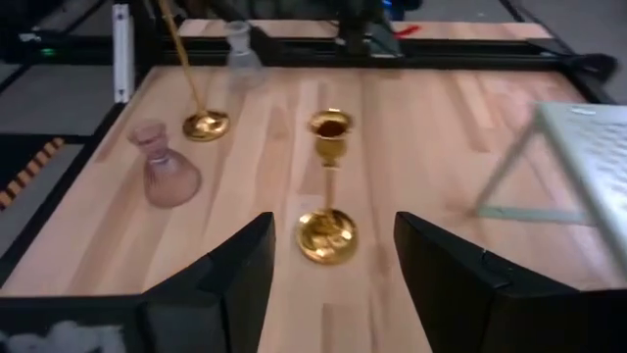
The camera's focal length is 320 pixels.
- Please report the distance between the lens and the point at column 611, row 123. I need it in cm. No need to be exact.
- about 23 centimetres
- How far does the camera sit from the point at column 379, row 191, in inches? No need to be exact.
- about 15 inches
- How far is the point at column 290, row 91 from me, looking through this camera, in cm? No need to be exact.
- about 53 centimetres
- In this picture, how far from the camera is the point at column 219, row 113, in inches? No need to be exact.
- about 19 inches
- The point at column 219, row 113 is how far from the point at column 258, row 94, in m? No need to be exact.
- about 0.08 metres
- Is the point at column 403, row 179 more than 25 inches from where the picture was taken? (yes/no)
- no
